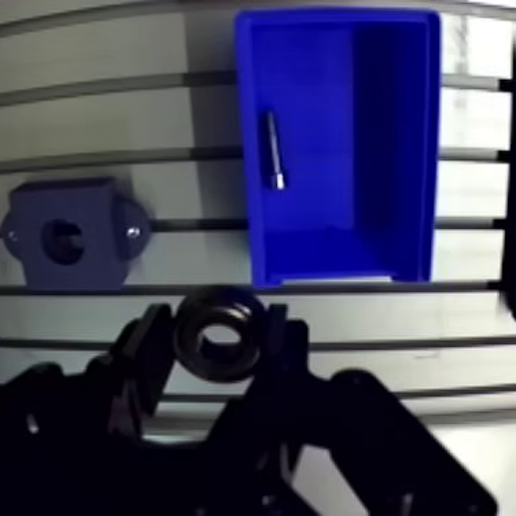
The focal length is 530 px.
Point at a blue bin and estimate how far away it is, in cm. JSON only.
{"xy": [339, 65], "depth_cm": 31.3}
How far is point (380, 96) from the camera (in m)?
0.320
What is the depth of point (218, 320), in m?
0.173
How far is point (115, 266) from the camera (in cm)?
34.0
